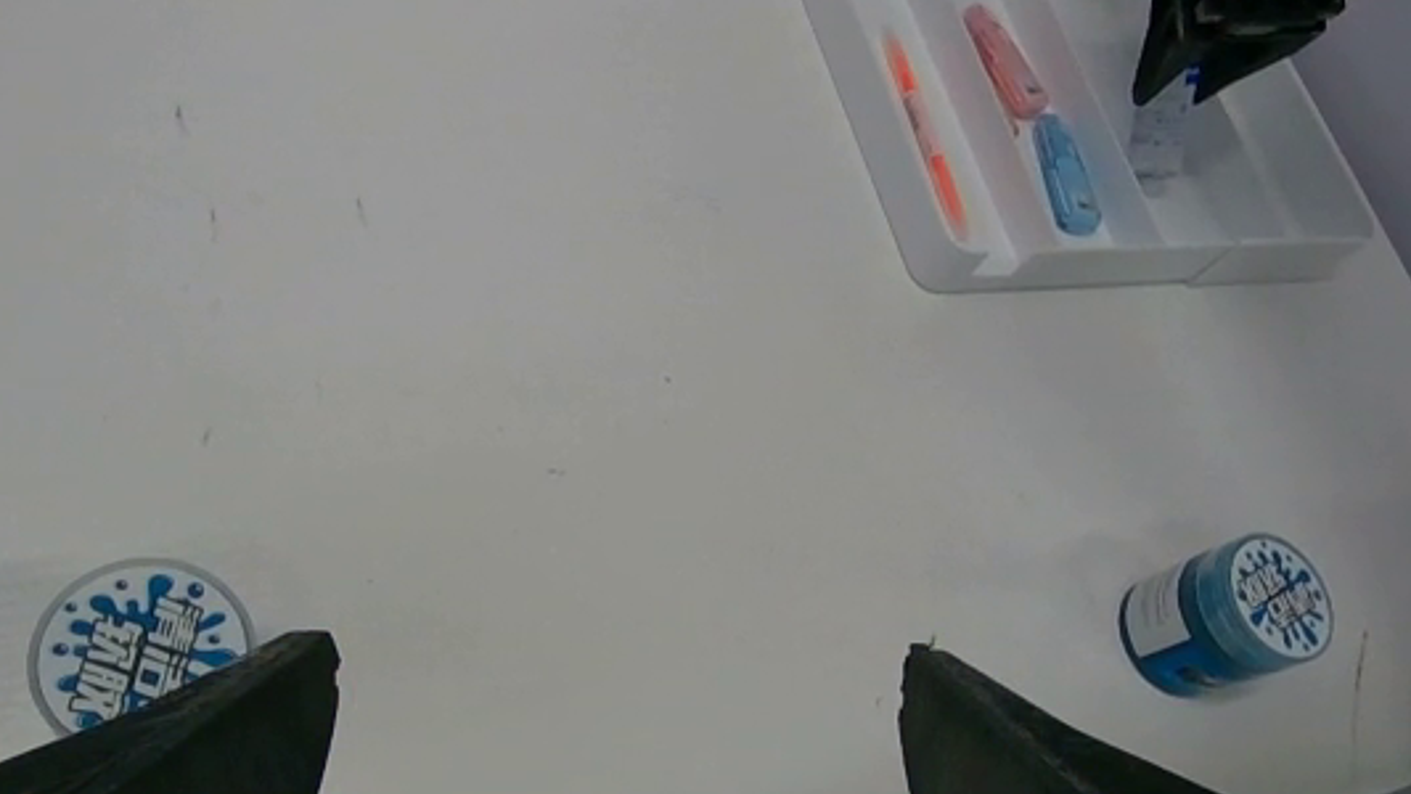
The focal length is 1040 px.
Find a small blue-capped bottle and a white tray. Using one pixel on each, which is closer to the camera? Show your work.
Small blue-capped bottle: at (1240, 615), depth ≈ 46.5 cm
White tray: at (1264, 205), depth ≈ 69.5 cm
Depths: 46.5 < 69.5
Closer: small blue-capped bottle
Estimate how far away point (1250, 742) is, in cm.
53.0
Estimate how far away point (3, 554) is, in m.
0.371
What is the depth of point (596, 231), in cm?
51.1
